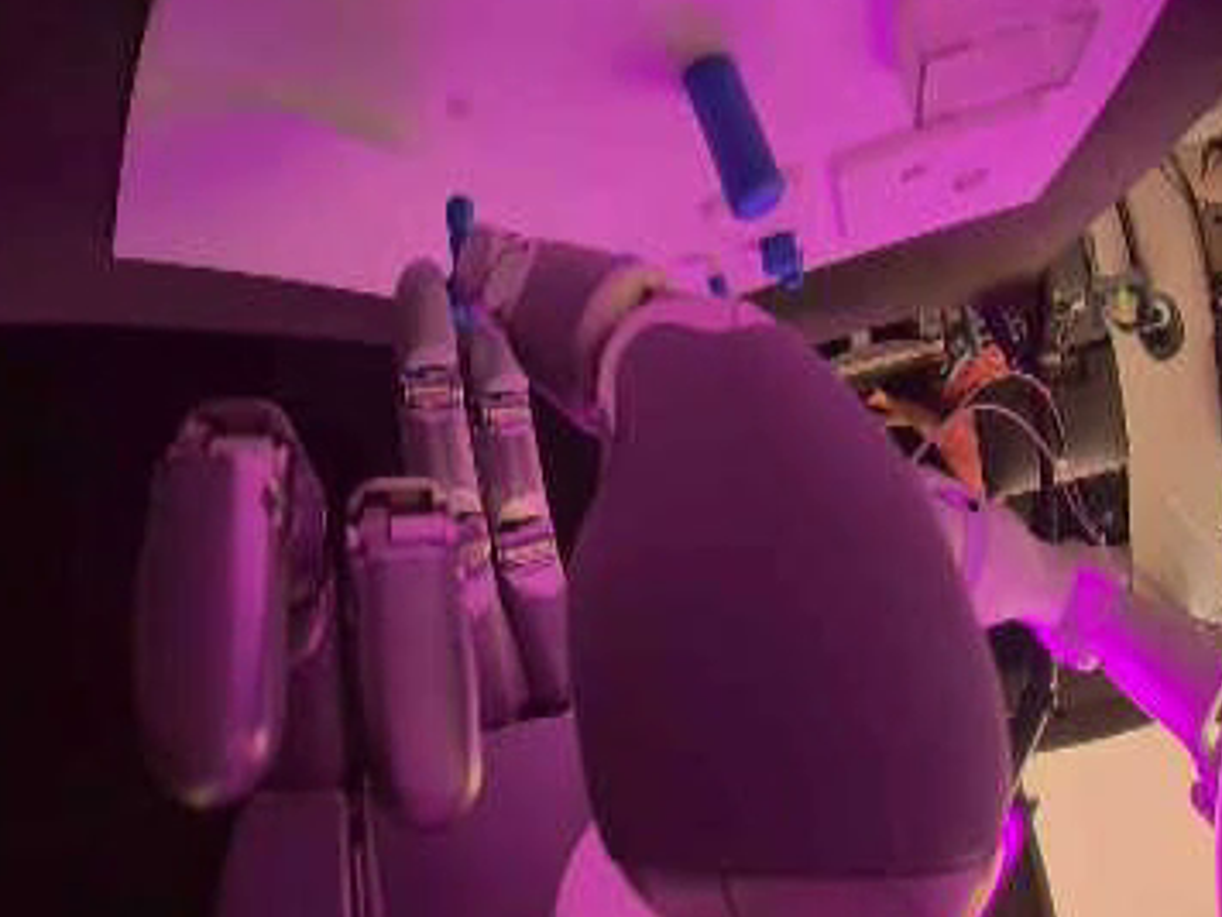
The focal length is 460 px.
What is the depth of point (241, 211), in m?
0.13
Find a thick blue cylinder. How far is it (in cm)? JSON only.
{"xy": [746, 166], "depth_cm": 10.9}
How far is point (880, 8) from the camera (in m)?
0.10
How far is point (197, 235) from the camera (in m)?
0.13
